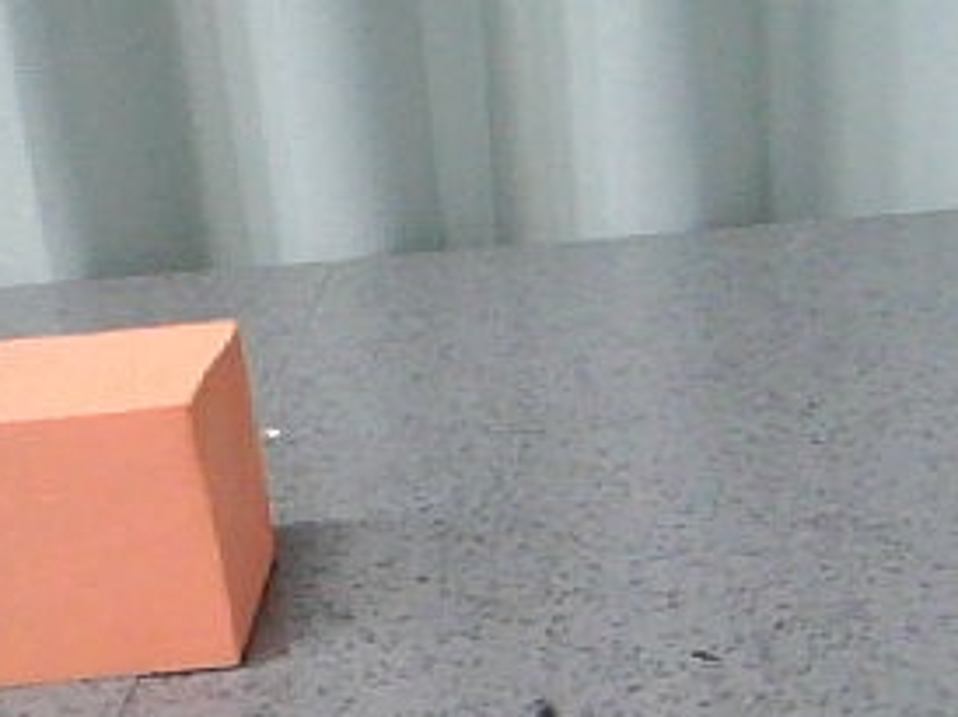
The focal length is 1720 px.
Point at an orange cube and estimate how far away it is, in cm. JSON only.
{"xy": [103, 501], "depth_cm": 36.7}
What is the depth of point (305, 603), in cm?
40.6
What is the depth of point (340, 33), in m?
0.69
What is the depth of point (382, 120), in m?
0.70
